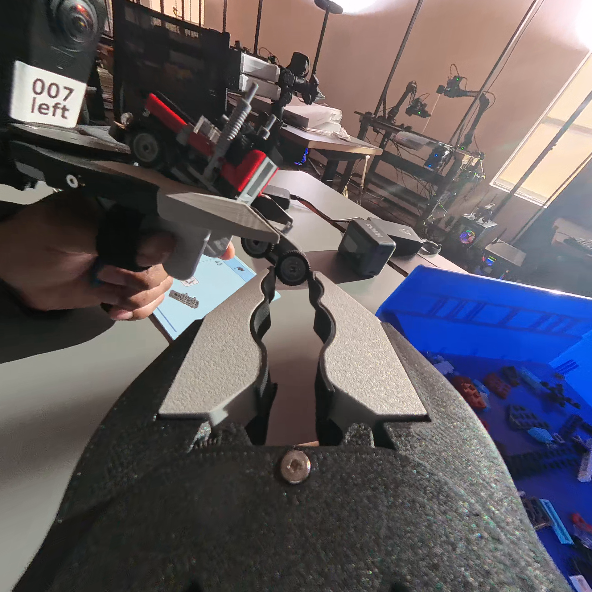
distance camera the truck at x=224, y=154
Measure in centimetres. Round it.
14 cm.
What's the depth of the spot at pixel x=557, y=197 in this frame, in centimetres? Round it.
241 cm.
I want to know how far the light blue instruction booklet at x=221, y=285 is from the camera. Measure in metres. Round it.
0.28 m.
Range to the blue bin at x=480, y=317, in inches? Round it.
10 in.
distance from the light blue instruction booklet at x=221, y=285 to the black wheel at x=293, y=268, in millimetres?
169 mm.
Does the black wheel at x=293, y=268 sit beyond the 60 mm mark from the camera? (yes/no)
Yes.
